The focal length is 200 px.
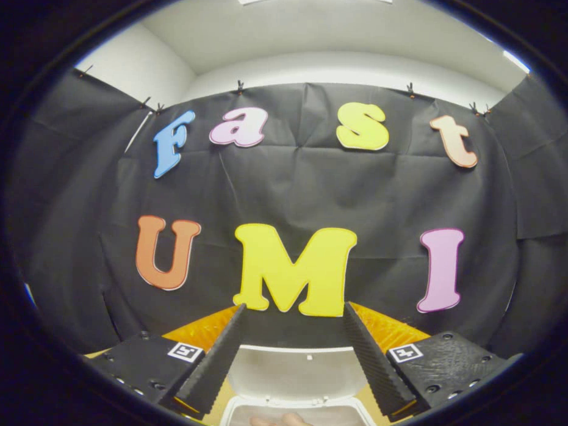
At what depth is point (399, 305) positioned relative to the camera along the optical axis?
432 millimetres

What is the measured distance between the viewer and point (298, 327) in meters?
0.490

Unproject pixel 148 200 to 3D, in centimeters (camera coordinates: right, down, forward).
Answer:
(-56.0, -6.3, 66.0)

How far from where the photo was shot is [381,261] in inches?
19.17

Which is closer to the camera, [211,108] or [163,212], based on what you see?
[163,212]

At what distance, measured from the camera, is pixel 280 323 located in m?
0.502

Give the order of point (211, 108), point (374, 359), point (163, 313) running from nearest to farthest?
point (374, 359)
point (163, 313)
point (211, 108)

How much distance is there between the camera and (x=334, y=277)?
506 mm

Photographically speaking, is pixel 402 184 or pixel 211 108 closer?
pixel 402 184

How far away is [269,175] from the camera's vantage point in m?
0.617

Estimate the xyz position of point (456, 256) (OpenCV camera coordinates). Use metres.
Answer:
(0.525, 0.148, 0.407)

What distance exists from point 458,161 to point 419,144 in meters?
0.173

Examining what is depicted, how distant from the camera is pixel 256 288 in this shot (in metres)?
0.535

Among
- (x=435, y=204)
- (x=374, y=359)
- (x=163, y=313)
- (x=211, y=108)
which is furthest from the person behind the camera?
(x=211, y=108)

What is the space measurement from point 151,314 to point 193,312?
234mm

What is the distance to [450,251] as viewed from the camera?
418 millimetres

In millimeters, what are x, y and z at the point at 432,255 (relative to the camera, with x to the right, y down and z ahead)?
(431, 138, 437)

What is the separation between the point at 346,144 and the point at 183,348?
685 millimetres

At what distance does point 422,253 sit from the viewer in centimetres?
45.5

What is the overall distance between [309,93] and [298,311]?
93.1 centimetres

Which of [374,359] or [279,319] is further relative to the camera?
[279,319]

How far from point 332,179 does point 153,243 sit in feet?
2.240

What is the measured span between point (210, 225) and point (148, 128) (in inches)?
32.08
